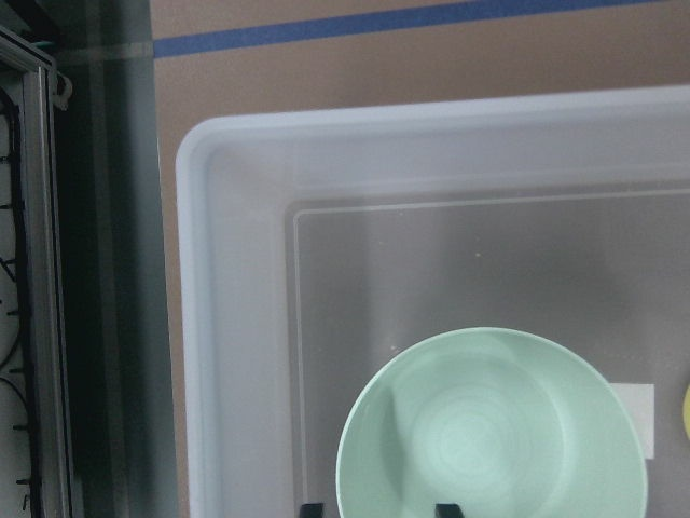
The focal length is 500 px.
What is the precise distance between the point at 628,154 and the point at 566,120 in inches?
4.38

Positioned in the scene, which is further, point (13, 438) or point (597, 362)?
point (13, 438)

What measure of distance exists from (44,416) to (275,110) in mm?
1050

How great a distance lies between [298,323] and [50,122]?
107.6 cm

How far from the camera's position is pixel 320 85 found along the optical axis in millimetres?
257

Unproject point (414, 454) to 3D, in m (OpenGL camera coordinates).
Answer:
(0.033, -0.093, -0.242)

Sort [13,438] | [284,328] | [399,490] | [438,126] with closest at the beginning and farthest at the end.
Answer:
[438,126] → [399,490] → [284,328] → [13,438]

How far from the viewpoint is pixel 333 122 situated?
0.496ft

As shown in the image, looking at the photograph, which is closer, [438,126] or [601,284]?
[438,126]

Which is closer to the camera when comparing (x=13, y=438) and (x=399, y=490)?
(x=399, y=490)

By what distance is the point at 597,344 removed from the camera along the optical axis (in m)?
0.240

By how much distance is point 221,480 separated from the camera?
0.569 ft

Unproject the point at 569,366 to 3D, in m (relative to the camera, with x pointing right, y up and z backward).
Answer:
(0.095, -0.044, -0.213)

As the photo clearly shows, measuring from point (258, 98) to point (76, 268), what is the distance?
103.0 centimetres

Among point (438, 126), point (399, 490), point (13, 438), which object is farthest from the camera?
point (13, 438)

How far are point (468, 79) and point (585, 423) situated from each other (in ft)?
0.560

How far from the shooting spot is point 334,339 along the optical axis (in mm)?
253

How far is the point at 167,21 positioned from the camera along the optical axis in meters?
0.265

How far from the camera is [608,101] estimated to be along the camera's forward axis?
0.471ft

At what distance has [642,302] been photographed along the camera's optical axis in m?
0.238

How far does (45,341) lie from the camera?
40.92 inches

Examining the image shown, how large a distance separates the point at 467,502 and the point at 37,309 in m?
1.067

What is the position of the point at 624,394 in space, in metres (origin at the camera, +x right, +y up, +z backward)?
(0.133, -0.063, -0.238)
